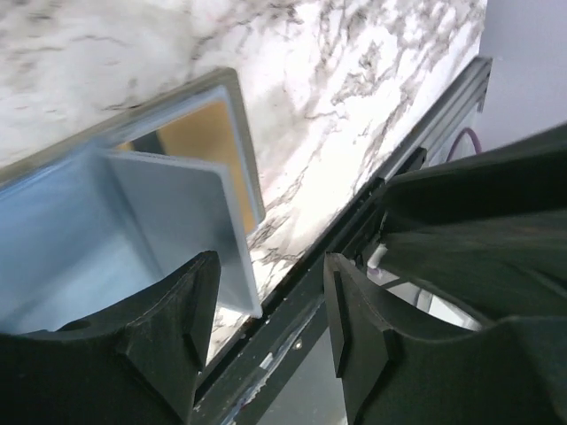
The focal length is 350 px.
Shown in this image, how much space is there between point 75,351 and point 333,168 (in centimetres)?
26.7

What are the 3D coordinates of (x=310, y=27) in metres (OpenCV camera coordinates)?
(0.015, -0.118, 0.214)

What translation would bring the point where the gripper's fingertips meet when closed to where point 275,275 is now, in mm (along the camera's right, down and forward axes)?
(-2, 31, 143)

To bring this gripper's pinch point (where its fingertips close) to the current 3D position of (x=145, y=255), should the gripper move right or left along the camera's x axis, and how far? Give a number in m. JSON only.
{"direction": "left", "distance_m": 0.063}

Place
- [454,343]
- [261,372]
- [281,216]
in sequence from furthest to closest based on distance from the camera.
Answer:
[261,372] → [281,216] → [454,343]

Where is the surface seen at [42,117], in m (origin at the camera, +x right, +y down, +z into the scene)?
(-0.090, -0.036, 0.126)

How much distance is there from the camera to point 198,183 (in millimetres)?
130

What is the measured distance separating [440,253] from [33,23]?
0.149 meters

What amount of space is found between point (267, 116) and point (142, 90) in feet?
0.270

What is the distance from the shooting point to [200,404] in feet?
0.924

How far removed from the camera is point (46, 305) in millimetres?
141

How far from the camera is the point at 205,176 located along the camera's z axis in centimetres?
12.6

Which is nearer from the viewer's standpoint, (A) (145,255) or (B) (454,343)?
(B) (454,343)

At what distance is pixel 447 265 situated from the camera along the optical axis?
10.0cm

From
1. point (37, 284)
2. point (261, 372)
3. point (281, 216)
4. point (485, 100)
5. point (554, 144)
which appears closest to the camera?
point (554, 144)

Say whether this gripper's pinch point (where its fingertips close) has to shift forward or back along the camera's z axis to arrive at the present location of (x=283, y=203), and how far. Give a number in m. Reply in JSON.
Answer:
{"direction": "forward", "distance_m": 0.113}

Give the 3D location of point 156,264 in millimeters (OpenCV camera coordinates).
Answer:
(-67, 24, 177)

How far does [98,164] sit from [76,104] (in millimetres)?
24

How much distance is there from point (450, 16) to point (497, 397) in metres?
0.434

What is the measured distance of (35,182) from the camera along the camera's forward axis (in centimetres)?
12.3

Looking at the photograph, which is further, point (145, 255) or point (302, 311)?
point (302, 311)

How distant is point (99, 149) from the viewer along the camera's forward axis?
0.135m

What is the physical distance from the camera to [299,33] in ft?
0.685

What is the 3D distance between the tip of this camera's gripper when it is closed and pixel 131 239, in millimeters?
67

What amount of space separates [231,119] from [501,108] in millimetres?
544

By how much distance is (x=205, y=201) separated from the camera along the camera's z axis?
13.4 centimetres

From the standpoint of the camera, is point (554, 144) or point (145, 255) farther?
point (145, 255)
